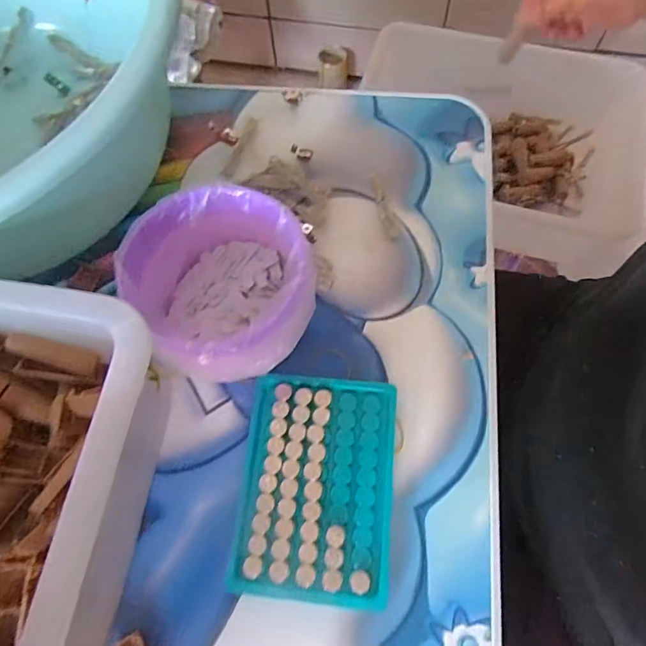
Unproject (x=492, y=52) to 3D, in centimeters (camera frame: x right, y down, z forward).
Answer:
(25.2, -40.2, 68.6)

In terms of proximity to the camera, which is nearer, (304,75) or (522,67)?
(522,67)

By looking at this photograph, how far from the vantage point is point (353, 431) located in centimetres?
30.2

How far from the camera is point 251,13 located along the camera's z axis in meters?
1.024

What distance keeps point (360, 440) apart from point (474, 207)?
209mm

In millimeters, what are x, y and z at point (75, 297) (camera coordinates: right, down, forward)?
(-125, -13, 234)

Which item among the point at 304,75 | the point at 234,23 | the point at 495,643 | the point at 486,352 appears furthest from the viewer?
the point at 304,75

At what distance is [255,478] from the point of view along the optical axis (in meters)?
0.292

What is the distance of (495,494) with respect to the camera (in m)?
0.297

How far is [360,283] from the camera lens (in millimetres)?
358

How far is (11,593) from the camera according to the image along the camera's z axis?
0.720ft

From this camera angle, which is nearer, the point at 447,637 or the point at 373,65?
the point at 447,637

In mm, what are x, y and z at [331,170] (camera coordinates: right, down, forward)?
(7, -130, 393)

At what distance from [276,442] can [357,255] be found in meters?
0.160

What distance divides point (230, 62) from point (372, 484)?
3.784ft

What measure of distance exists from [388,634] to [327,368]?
16.3 cm

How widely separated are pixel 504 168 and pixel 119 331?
1.987 feet

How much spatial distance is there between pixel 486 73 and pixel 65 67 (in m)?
0.587

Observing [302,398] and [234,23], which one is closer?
[302,398]

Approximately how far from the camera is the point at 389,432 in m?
0.303

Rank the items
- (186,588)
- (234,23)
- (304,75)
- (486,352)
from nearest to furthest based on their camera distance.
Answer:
(186,588) → (486,352) → (234,23) → (304,75)

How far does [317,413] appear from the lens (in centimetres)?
30.3

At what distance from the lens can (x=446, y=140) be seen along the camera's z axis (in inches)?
15.94
